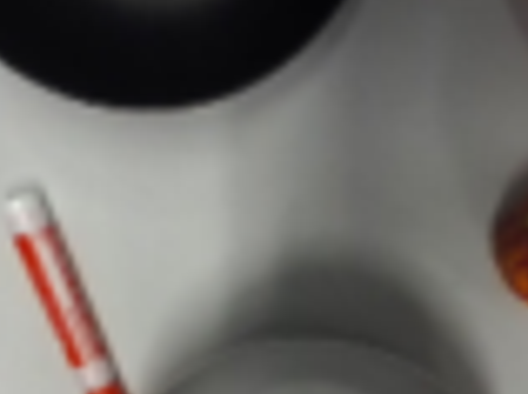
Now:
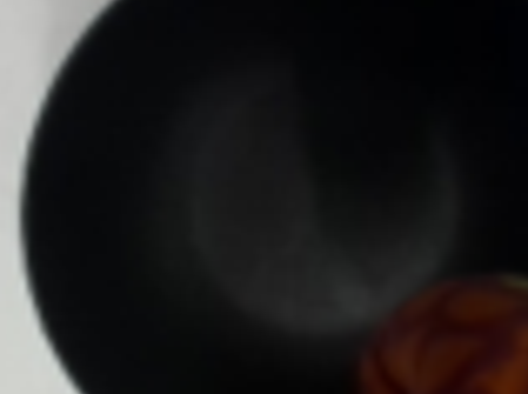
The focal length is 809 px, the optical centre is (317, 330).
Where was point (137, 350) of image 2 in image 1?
out of view
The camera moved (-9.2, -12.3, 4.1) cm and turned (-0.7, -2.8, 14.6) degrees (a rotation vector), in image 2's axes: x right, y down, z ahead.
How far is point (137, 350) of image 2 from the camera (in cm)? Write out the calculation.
Same point in image 1: out of view, so can't triangulate
Depth by eye ~ 26.6 cm
